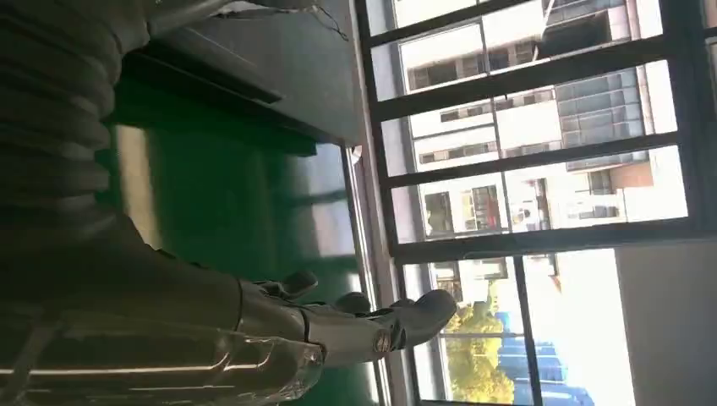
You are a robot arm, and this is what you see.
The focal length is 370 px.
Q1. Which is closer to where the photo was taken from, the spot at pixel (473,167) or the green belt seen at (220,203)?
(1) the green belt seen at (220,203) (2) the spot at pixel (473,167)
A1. 1

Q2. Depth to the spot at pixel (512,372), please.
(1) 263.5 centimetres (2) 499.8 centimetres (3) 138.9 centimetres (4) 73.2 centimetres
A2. 1

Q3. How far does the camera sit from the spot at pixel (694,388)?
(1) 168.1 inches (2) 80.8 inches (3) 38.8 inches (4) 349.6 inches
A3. 2

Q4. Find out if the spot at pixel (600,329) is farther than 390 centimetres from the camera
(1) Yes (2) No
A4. 2

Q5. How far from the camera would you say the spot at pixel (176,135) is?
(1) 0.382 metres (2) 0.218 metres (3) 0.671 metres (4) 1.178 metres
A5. 1

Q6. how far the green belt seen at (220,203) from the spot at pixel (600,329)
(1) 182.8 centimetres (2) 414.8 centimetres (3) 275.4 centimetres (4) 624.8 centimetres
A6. 3

